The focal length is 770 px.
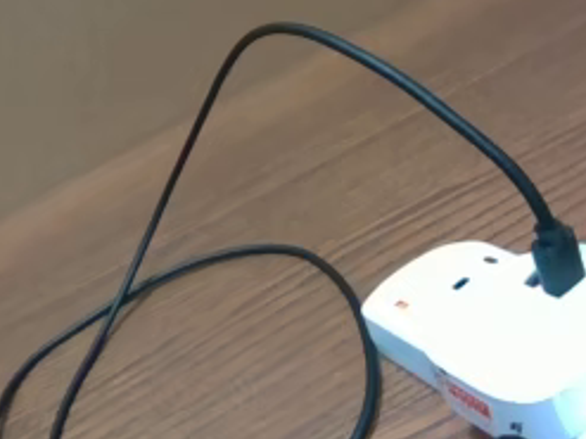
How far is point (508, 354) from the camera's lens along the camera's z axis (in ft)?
0.891

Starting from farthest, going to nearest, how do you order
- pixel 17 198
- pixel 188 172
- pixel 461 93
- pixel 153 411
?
1. pixel 17 198
2. pixel 188 172
3. pixel 461 93
4. pixel 153 411

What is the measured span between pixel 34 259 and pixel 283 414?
26.1 centimetres

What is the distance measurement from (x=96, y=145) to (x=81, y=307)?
7.75 inches

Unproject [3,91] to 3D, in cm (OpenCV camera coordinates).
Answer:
(-22.5, -10.1, 57.0)

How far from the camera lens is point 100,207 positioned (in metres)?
0.562

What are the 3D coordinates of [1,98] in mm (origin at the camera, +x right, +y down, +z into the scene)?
(-227, -95, 571)

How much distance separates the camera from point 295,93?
1.983ft

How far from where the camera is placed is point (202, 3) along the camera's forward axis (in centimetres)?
61.0

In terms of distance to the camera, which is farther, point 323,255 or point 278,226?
point 278,226

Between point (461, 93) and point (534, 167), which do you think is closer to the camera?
point (534, 167)

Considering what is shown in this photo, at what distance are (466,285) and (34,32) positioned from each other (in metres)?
0.387

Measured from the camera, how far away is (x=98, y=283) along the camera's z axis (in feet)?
1.561

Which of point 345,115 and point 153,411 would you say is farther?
point 345,115

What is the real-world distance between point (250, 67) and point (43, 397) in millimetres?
342

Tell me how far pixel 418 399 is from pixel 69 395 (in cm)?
17.6

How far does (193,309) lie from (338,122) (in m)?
0.187

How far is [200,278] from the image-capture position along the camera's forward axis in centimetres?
44.7

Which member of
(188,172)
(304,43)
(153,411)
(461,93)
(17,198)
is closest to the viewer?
(153,411)

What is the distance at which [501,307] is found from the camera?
28.6cm

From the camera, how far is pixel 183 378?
0.383 metres

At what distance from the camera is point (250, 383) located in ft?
1.207

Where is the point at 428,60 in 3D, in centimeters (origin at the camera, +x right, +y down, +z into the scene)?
(9.1, -11.2, 57.4)
